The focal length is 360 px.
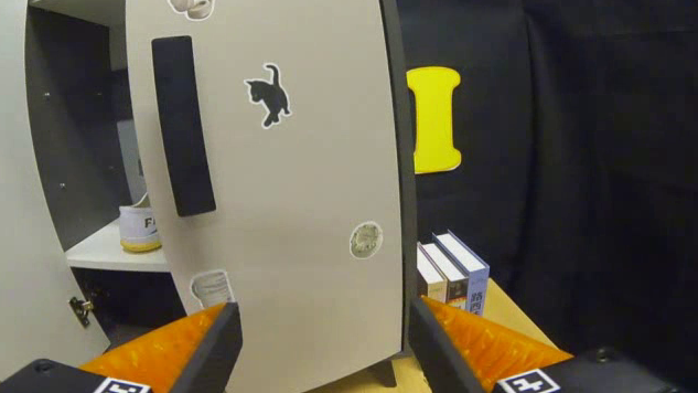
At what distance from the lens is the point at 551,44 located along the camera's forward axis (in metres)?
0.809

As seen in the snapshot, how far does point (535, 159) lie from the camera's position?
3.146 ft

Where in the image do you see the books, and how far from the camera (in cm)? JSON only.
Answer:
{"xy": [452, 269], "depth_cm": 51.9}

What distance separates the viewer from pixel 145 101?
227 millimetres

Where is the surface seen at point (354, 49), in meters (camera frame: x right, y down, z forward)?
(0.008, -0.165, 0.322)

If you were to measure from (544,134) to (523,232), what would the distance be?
0.352 m

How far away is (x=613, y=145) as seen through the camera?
0.700 m

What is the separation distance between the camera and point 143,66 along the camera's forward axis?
219 mm

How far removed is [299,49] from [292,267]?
23.8cm

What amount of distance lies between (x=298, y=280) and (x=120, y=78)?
0.584 m

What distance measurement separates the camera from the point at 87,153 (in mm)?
491

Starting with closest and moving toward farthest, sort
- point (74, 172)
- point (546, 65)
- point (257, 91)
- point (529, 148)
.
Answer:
point (257, 91) → point (74, 172) → point (546, 65) → point (529, 148)

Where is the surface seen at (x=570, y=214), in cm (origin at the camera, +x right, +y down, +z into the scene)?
(63.6, 8.3, 86.5)

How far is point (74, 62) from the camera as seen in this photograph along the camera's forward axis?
0.430 meters

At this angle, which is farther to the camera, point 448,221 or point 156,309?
point 448,221

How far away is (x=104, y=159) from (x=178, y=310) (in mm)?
357

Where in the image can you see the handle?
(184, 126)

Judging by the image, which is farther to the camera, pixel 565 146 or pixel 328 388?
pixel 565 146

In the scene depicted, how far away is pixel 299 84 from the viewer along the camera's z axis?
301mm
